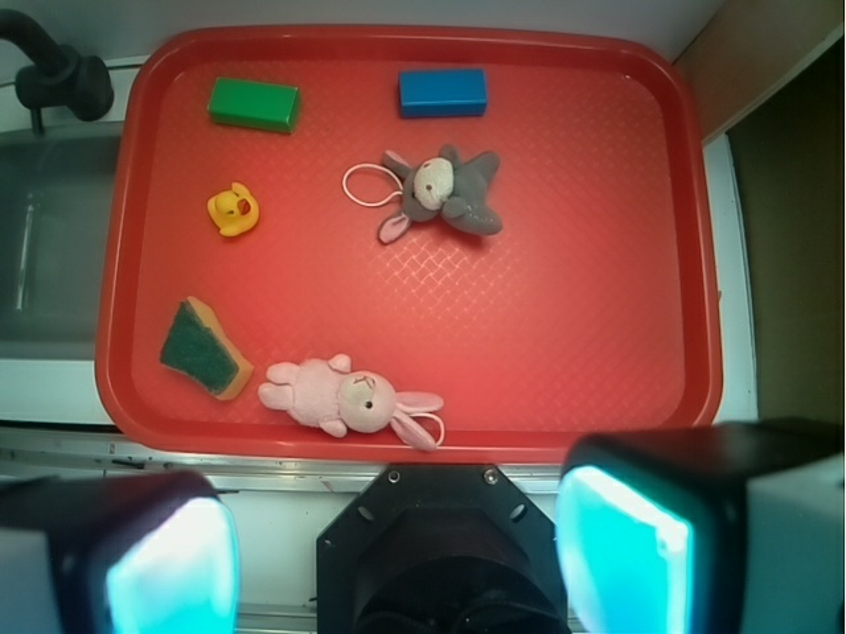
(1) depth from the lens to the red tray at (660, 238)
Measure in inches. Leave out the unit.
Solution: 11.8
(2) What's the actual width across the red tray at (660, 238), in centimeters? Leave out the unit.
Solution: 40.9
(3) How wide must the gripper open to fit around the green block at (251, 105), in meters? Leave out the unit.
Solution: 0.033
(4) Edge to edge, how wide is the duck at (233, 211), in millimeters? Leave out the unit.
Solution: 32
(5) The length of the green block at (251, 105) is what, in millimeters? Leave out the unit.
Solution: 64
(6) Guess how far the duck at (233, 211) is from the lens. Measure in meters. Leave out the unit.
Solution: 0.284
